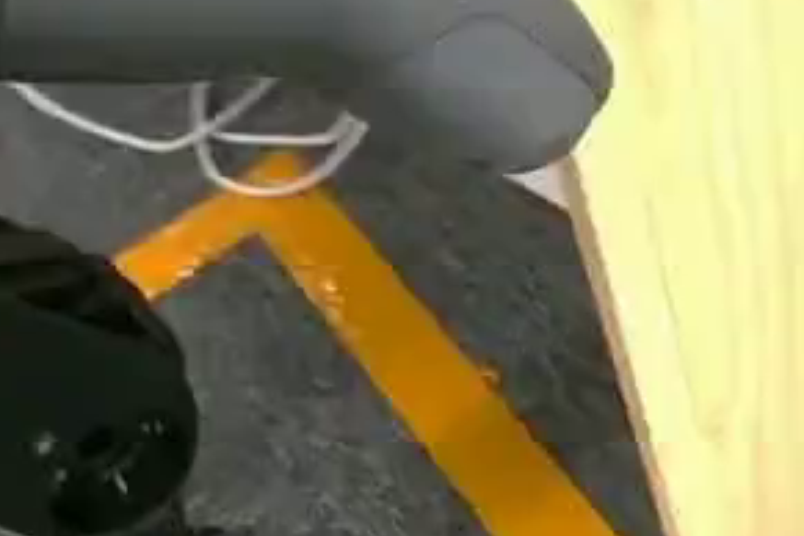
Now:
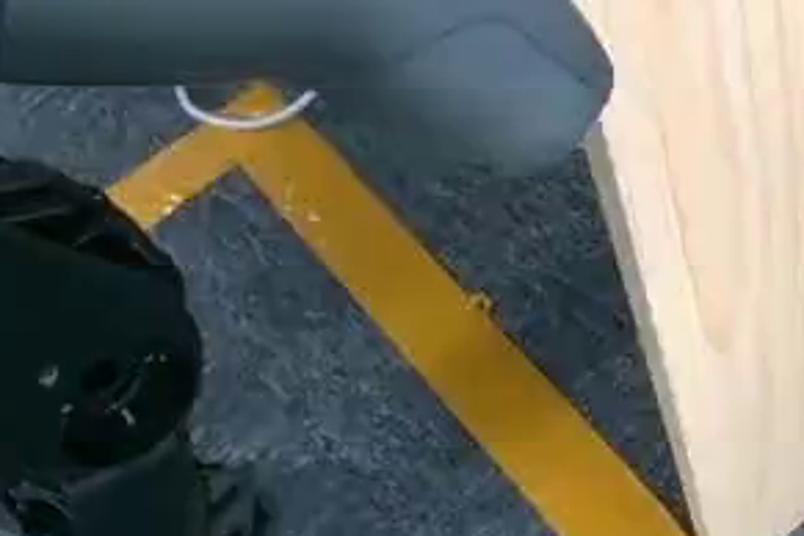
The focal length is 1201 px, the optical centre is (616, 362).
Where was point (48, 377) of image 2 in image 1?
[43, 443]
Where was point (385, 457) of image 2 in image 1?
[385, 528]
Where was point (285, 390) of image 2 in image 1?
[289, 458]
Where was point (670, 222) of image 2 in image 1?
[661, 312]
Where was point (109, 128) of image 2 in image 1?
[130, 191]
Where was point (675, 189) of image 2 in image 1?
[667, 280]
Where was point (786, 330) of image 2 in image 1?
[782, 420]
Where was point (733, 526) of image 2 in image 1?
out of view
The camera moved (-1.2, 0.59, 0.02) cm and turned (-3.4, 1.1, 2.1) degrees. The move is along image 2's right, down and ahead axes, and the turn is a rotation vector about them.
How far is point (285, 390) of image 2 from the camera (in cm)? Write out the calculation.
Match in image 1: (289, 458)
Lens distortion: small
With the camera's turn undone = (289, 458) rotated by (3.4, -1.1, -2.1) degrees = (268, 399)
Parallax in x = 268 - 285 = -17 px
Pixels from centre = 268 - 616 = -348 px
Depth = (focal length * move right - pixels from centre * move ahead) / parallax = (1201 * (-1.2) - (-348) * 0.02) / (-17) = (-1441.2 - (-6.96)) / (-17) = -1434.24 / (-17) = 84.4 cm
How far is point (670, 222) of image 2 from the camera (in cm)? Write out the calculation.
Match in image 1: (661, 312)
Lens distortion: small
With the camera's turn undone = (661, 312) rotated by (3.4, -1.1, -2.1) degrees = (635, 239)
Parallax in x = 635 - 670 = -35 px
Pixels from centre = 635 - 616 = 19 px
Depth = (focal length * move right - pixels from centre * move ahead) / parallax = (1201 * (-1.2) - 19 * 0.02) / (-35) = (-1441.2 - 0.38) / (-35) = -1441.58 / (-35) = 41.2 cm
